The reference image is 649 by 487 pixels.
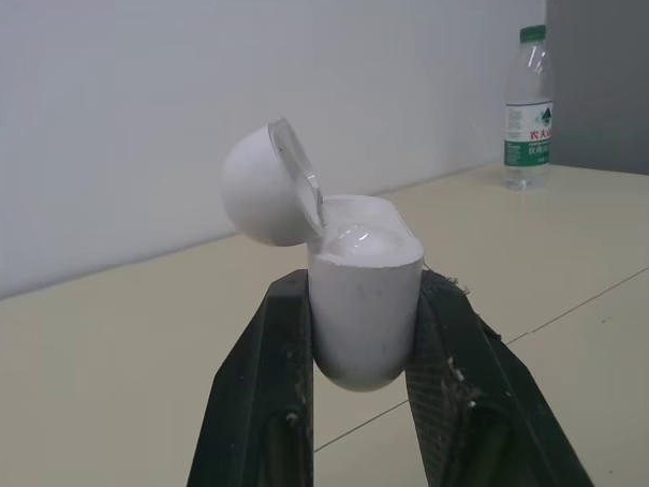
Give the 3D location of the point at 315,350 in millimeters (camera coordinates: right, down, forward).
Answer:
(-2, 20, 79)

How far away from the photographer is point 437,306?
0.074 metres

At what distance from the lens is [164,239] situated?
0.564 meters

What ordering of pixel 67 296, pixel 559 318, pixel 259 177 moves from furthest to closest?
1. pixel 67 296
2. pixel 559 318
3. pixel 259 177

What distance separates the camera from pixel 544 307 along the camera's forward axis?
0.337 meters

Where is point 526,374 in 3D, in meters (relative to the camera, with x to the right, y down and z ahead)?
(0.031, 0.020, 0.064)

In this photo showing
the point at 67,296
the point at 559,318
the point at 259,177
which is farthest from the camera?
the point at 67,296

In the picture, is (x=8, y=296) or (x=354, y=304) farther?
(x=8, y=296)

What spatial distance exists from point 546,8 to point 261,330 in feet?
2.948

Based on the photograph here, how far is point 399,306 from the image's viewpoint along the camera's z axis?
73 mm

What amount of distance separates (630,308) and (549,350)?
90 mm

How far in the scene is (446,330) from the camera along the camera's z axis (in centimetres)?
6.7

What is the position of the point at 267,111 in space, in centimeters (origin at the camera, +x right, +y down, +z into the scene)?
(-7.7, -18.0, 57.3)

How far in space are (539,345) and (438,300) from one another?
0.261 metres

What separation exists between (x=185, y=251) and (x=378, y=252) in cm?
53.3

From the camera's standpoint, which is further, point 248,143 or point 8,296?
point 8,296

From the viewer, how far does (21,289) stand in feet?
1.663

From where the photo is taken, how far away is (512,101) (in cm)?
59.3

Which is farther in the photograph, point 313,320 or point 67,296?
point 67,296

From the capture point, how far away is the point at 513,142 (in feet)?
1.992

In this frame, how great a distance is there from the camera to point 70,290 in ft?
1.610

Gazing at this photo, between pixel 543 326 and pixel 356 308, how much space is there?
295mm
